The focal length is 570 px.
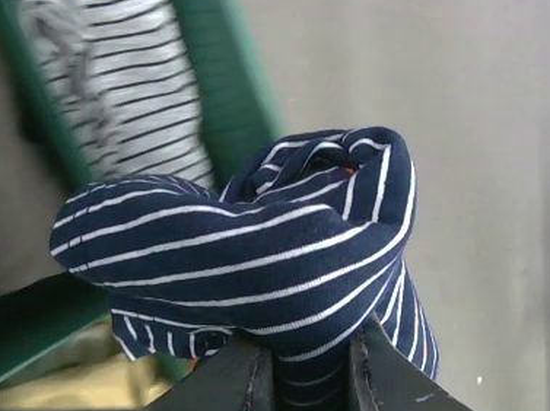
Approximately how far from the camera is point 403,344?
0.13 meters

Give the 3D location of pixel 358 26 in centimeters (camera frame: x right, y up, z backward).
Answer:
(5.2, 11.1, -35.8)

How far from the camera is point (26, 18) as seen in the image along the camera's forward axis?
0.17m

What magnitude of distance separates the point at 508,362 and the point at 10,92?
429mm

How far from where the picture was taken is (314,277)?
0.10 m

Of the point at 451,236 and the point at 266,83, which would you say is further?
the point at 451,236

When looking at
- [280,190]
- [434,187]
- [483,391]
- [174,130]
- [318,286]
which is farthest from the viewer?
[483,391]

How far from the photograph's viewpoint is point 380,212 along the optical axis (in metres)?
0.11

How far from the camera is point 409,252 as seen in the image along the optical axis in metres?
0.38

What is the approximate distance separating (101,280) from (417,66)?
32.3 centimetres

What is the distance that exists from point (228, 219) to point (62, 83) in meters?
0.10

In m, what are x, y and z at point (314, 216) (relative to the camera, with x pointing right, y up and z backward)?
(0.007, -0.002, -0.104)

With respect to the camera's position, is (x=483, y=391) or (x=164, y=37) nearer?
(x=164, y=37)

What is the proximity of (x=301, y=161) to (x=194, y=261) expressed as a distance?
0.04m

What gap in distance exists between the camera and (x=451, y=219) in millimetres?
413

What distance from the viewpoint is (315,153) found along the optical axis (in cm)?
13.1

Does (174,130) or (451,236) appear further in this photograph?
(451,236)

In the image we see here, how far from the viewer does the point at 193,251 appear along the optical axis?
0.356ft

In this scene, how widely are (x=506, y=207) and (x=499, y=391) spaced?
153 mm

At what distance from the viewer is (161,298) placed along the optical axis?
11.4 centimetres

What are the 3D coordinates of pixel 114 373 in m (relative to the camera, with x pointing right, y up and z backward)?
(-0.057, -0.060, -0.202)

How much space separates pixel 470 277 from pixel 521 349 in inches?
4.17

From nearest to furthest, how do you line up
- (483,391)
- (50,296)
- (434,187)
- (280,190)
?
1. (280,190)
2. (50,296)
3. (434,187)
4. (483,391)
